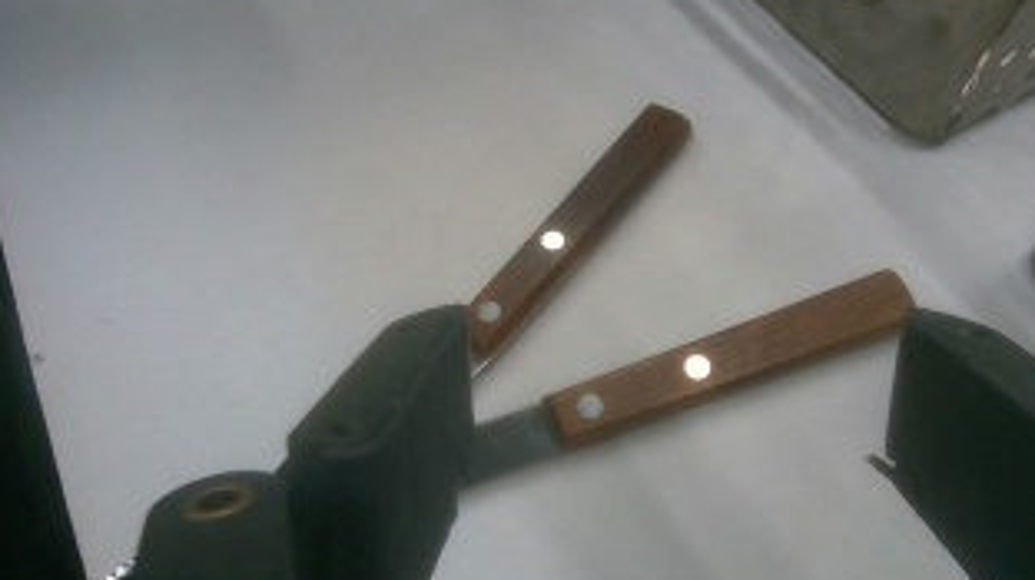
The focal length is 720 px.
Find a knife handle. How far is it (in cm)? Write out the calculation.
Pixel: (854, 313)
Opposite edges: (555, 424), (907, 295)
Size in the image = √((907 - 555)² + (424 - 295)²) = 375 px
Real size ≈ 9.6 cm
Depth = focal length × real size / size in the image = 720 × 9.6 / 375 = 18.4 cm
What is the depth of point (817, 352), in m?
0.180
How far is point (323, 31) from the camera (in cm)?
25.2
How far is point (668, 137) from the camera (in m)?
0.213
